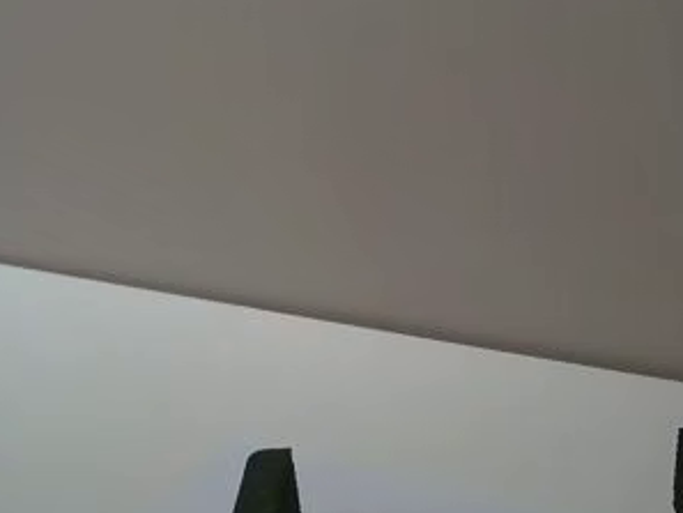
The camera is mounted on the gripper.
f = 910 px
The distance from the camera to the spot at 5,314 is 656 mm.
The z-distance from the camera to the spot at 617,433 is 487 mm.
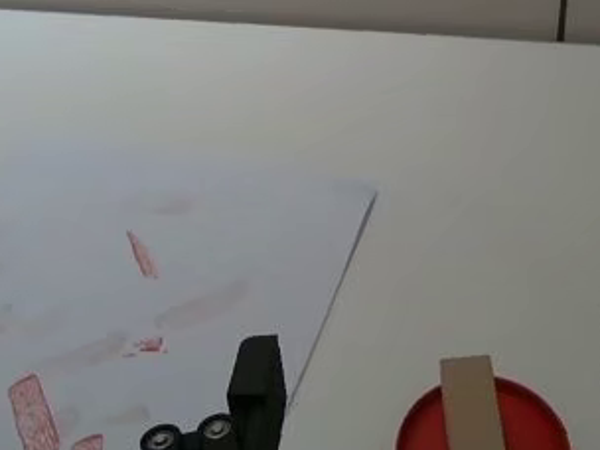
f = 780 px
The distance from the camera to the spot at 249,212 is 401 mm.
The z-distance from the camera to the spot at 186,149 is 443 mm.
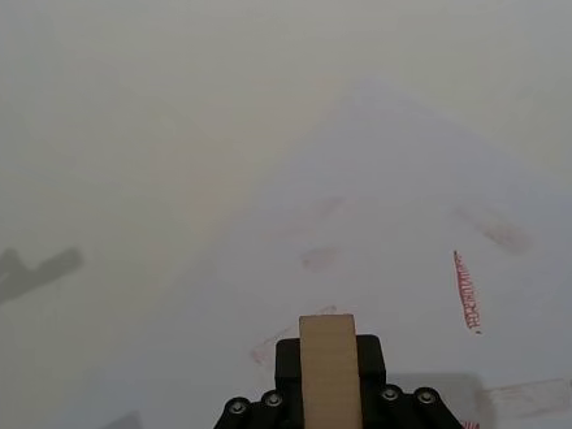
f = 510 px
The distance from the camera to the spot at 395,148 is 246 mm.
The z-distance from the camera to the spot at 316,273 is 229 mm.
